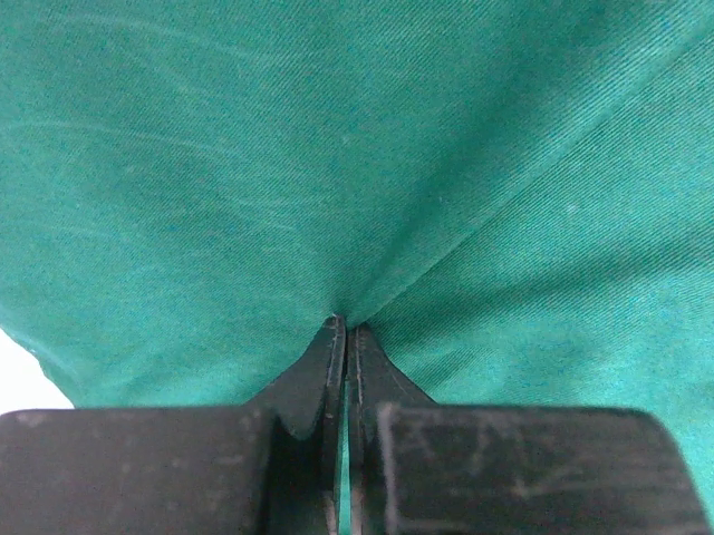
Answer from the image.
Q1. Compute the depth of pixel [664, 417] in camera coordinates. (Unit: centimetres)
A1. Its depth is about 14.2 centimetres.

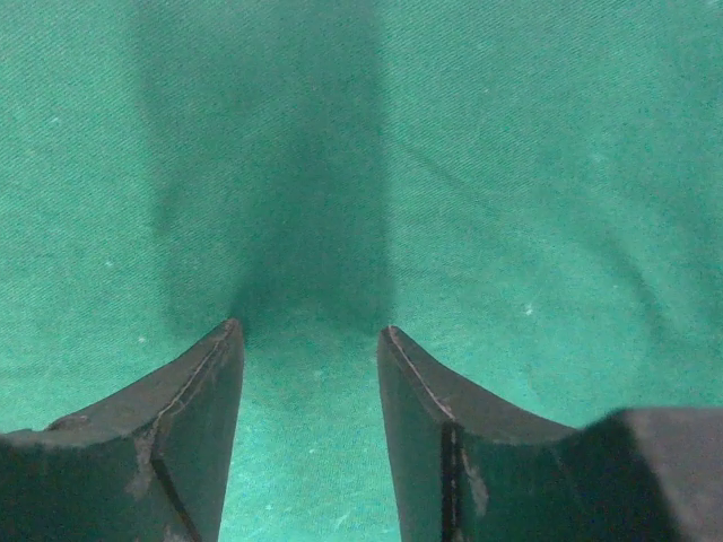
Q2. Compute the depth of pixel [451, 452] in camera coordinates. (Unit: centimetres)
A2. Its depth is about 6.8 centimetres.

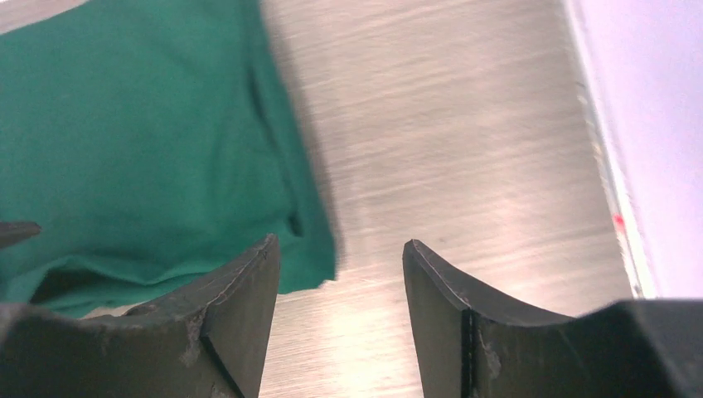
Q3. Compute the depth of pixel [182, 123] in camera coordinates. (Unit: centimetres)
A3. Its depth is about 32.3 centimetres.

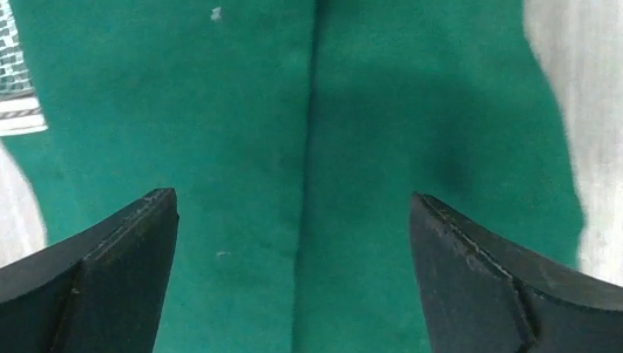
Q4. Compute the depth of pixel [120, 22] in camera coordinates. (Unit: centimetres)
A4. Its depth is about 21.2 centimetres.

